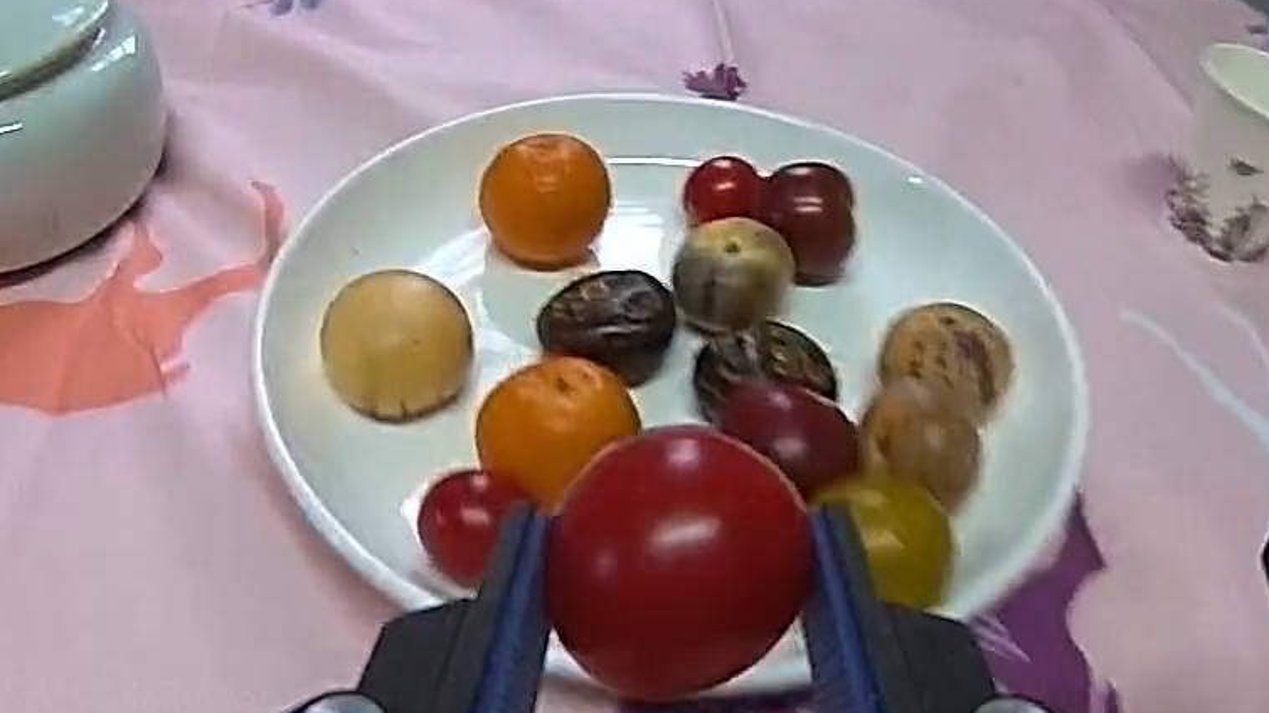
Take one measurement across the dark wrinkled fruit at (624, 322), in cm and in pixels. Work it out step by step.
True size ≈ 3.8 cm
Edge pixels: (554, 295), (669, 340)
Size in pixels = sqrt((669 - 554)^2 + (340 - 295)^2) = 123 px
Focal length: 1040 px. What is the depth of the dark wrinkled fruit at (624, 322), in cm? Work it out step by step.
Distance from the camera = focal length * true size / size in pixels = 1040 * 3.8 / 123 = 32.1 cm
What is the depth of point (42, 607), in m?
0.232
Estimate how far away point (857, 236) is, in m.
0.385
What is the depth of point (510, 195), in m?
0.347
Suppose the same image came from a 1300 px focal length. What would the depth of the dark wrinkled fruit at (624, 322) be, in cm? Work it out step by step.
Distance from the camera = focal length * true size / size in pixels = 1300 * 3.8 / 123 = 40.2 cm
